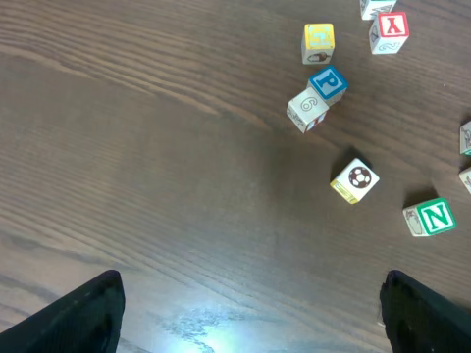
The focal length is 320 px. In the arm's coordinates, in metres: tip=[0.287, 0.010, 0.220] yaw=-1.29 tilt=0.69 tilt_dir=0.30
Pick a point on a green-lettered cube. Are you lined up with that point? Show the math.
Green-lettered cube: at (429, 217)
Going straight down, the gripper lands at: (251, 263)
Error right in the picture ≈ 0.163 m
Error up in the picture ≈ 0.043 m
Picture right, in the arm's axes = (cos(yaw), sin(yaw)) = (cos(-1.29), sin(-1.29)) = (0.277, -0.961)
Picture up, in the arm's axes = (-sin(yaw), cos(yaw)) = (0.961, 0.277)
Move = error right × picture right + error up × picture up = 0.163 × (0.277, -0.961) + 0.043 × (0.961, 0.277) = (0.086, -0.145) m
Target = tip + move = (0.287, 0.010) + (0.086, -0.145) = (0.373, -0.135) m
Distance to move = √(0.086² + (-0.145)²) = 0.169 m
Lined up (within 0.02 m)? 0.169 ≥ 0.02, so no
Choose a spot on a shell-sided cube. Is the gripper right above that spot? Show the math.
Shell-sided cube: at (318, 38)
Going straight down, the gripper lands at: (251, 263)
Error right in the picture ≈ 0.068 m
Error up in the picture ≈ 0.228 m
Picture right, in the arm's axes = (cos(yaw), sin(yaw)) = (cos(-1.29), sin(-1.29)) = (0.277, -0.961)
Picture up, in the arm's axes = (-sin(yaw), cos(yaw)) = (0.961, 0.277)
Move = error right × picture right + error up × picture up = 0.068 × (0.277, -0.961) + 0.228 × (0.961, 0.277) = (0.238, -0.002) m
Target = tip + move = (0.287, 0.010) + (0.238, -0.002) = (0.525, 0.008) m
Distance to move = √(0.238² + (-0.002)²) = 0.238 m
Lined up (within 0.02 m)? 0.238 ≥ 0.02, so no
